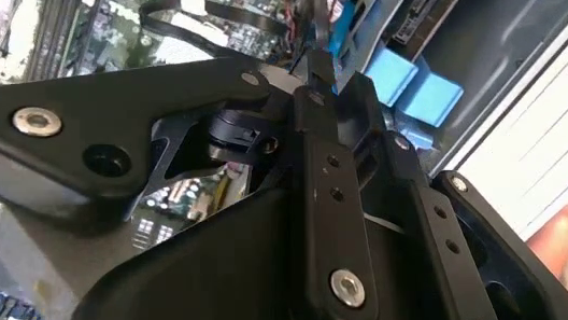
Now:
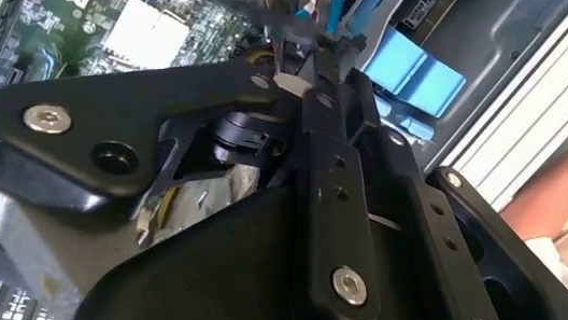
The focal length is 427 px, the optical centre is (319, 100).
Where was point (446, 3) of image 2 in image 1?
[436, 18]
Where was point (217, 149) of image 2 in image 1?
on the gripper
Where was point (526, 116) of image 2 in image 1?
out of view
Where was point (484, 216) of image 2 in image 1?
on the gripper
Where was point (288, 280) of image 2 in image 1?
on the gripper
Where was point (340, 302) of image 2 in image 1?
on the gripper
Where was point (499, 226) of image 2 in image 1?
on the gripper
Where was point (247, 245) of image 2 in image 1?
on the gripper
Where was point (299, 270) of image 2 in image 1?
on the gripper
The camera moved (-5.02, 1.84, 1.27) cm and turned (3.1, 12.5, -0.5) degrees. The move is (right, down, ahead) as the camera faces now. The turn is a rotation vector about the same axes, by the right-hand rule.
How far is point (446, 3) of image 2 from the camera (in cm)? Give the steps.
In image 1: (436, 18)
Lens distortion: small
With the camera's turn undone = (436, 18) rotated by (-3.1, -12.5, 0.5) degrees = (340, 45)
Disparity in x = 340 - 446 = -106 px
Pixels from centre = 340 - 319 = 21 px
Depth = (focal length * move right - pixels from centre * move ahead) / disparity = (427 * (-5.02) - 21 * 1.27) / (-106) = (-2143.54 - 26.67) / (-106) = -2170.21 / (-106) = 20.5 cm
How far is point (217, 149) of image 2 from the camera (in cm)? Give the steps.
In image 1: it moves with the camera, so can't triangulate
Depth ≈ 10.6 cm
